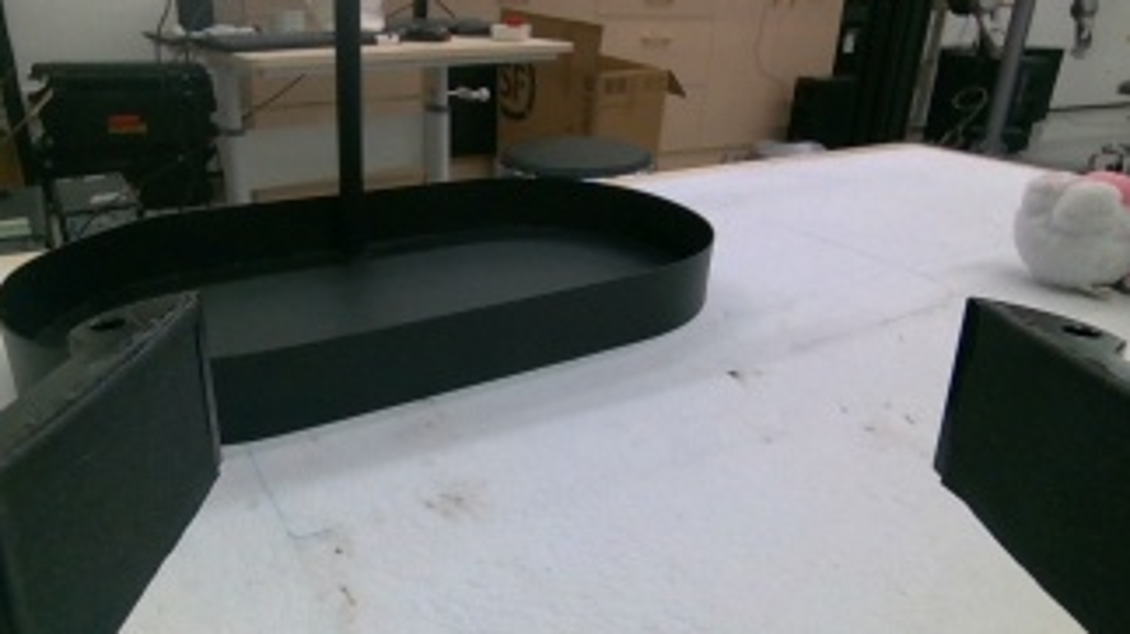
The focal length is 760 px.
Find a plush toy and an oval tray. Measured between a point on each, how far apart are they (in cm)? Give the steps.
Plush toy: pixel (1117, 236), depth ≈ 35.0 cm
Oval tray: pixel (355, 302), depth ≈ 33.5 cm
Difference in the image plane ≈ 35.2 cm
Depth difference = 35.0 − 33.5 = 1.5 cm
Distance = √(difference in the image plane² + depth difference²) = √(35.2² + 1.5²) = 35.2 cm
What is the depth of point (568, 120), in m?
2.421
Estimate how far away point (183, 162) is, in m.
2.657
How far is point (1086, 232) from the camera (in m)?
0.353
